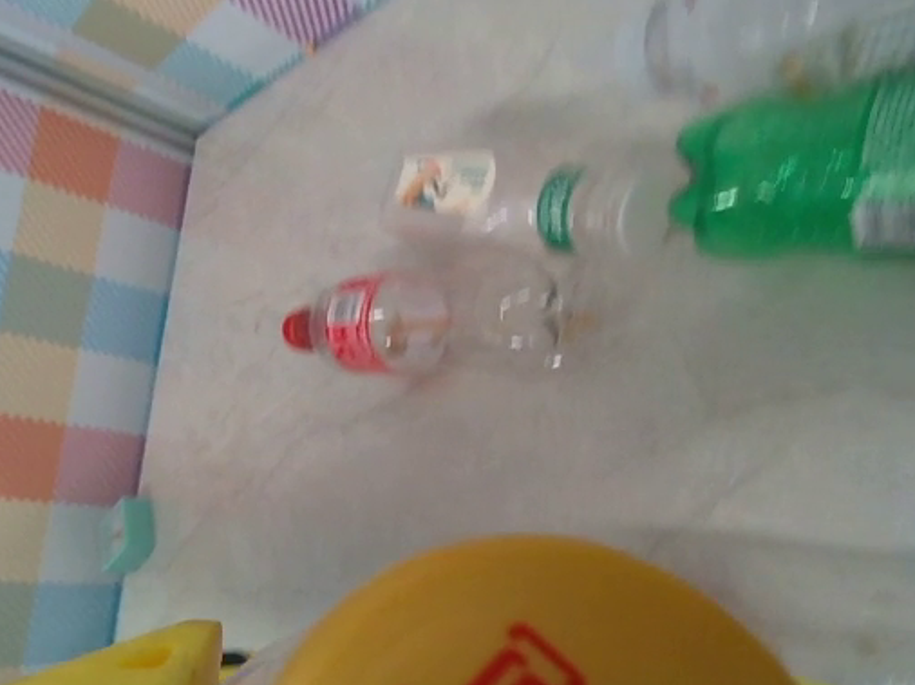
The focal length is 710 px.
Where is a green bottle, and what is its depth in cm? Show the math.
Location: (863, 168)
Edges: (824, 94), (825, 249)
Apparent size = sqrt((825 - 824)^2 + (249 - 94)^2) = 155 px
Real size ≈ 5.3 cm
Depth = focal length * real size / apparent size = 710 * 5.3 / 155 = 24.3 cm
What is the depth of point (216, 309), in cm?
71.4
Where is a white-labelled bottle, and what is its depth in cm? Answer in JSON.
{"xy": [764, 20], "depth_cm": 25.7}
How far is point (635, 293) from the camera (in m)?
0.35
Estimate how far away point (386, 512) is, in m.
0.46
